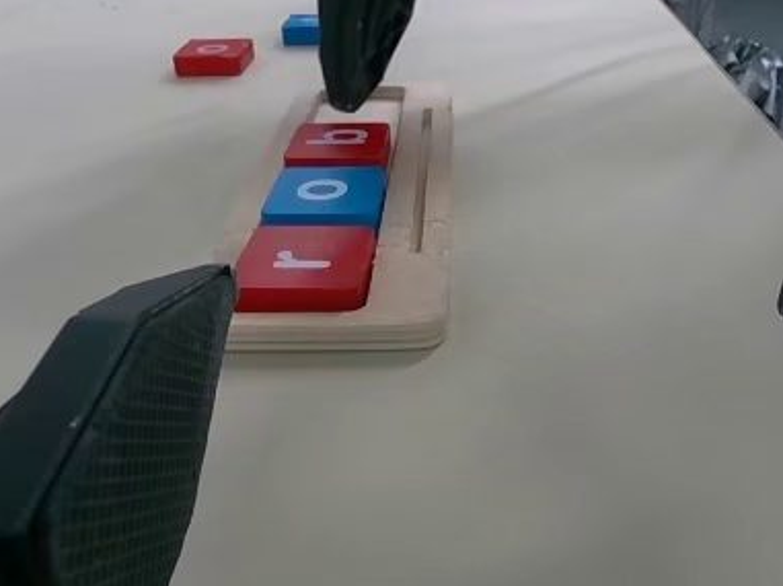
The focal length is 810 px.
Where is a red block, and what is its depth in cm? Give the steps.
Pixel: (214, 54)
Opposite edges: (173, 57), (253, 57)
Size in pixels = 253 - 173 = 80 px
Real size: about 3.5 cm
Depth = focal length * real size / size in pixels = 810 * 3.5 / 80 = 35.4 cm
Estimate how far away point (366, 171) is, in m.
0.24
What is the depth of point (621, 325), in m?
0.19
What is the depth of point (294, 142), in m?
0.26
